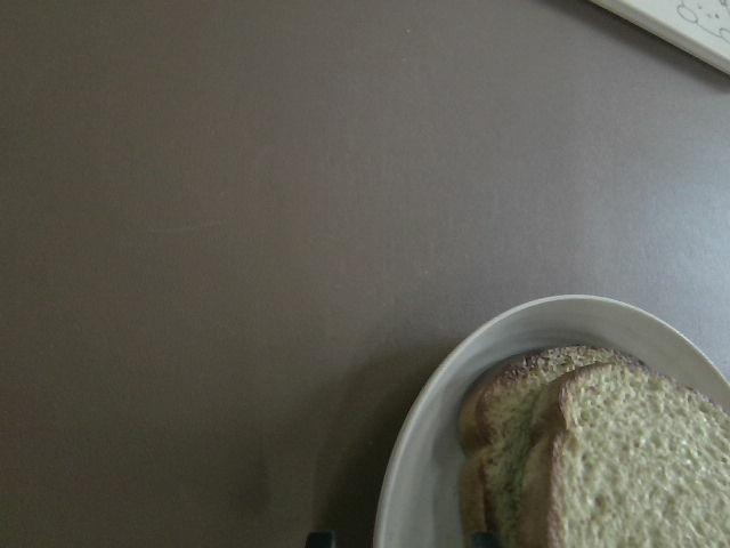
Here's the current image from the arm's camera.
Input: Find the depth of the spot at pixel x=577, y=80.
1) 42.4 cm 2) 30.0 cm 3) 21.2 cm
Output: 2
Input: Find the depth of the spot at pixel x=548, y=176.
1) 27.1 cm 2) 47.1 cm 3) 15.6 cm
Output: 1
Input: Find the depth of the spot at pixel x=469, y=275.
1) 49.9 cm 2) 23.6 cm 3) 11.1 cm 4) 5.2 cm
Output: 2
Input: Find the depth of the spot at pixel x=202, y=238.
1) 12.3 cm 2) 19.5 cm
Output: 2
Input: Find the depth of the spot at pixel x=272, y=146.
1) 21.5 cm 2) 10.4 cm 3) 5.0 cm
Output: 1
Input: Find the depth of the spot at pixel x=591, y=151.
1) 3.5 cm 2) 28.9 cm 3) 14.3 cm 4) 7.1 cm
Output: 2
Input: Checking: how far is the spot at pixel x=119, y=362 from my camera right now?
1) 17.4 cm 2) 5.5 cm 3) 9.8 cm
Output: 1
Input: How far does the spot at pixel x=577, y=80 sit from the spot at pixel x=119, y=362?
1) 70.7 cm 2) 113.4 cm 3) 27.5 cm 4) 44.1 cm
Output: 3
